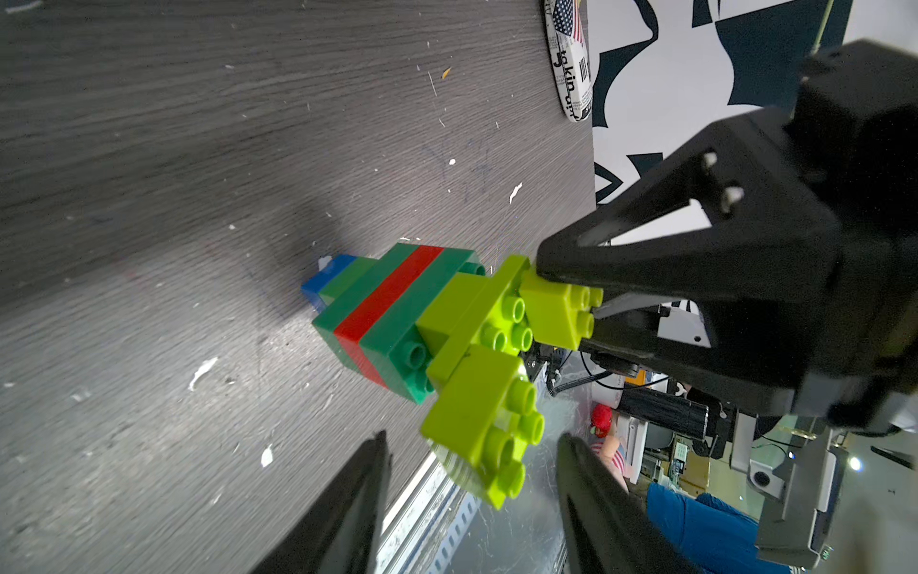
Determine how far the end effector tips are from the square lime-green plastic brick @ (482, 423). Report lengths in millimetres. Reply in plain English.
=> approx 14 millimeters
